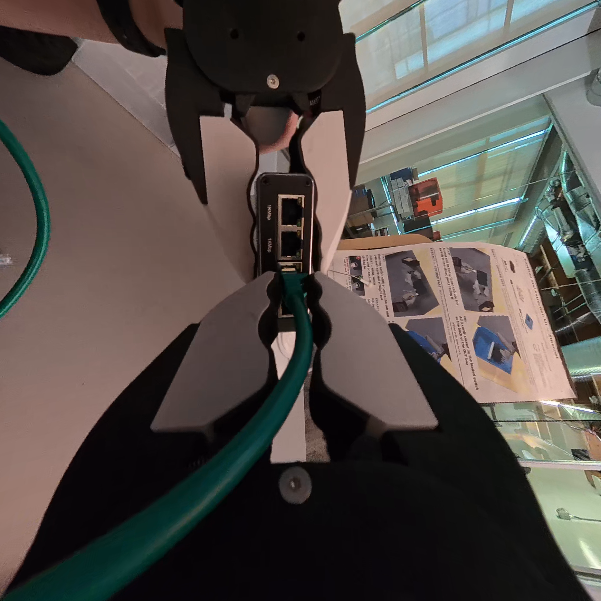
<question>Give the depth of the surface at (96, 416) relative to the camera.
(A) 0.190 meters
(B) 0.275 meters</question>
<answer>B</answer>
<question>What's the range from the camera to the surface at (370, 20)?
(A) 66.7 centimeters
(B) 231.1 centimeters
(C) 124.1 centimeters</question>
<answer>B</answer>
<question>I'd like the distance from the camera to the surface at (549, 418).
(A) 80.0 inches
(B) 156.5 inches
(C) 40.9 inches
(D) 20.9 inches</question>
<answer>B</answer>
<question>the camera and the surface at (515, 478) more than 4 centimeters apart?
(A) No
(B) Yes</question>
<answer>B</answer>
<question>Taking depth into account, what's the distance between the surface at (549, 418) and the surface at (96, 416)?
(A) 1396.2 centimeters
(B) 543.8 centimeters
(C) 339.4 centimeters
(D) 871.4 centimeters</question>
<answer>B</answer>
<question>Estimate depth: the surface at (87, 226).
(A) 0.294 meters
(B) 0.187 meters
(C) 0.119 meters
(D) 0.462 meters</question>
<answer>A</answer>
